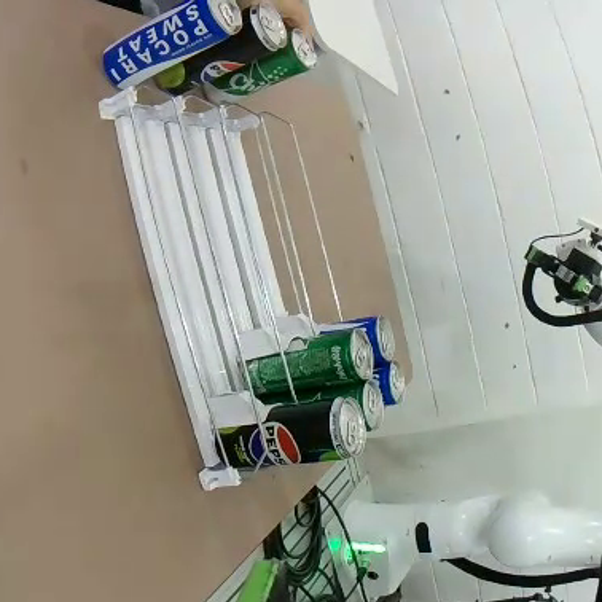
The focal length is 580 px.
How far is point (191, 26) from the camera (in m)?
0.41
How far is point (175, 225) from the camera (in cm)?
52.5
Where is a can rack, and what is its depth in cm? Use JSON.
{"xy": [209, 258], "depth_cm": 57.0}
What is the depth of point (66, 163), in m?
0.41
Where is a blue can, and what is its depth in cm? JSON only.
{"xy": [198, 24], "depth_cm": 41.0}
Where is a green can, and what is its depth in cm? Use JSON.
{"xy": [333, 359], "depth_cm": 54.3}
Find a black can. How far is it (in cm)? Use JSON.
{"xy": [322, 430], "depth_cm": 48.5}
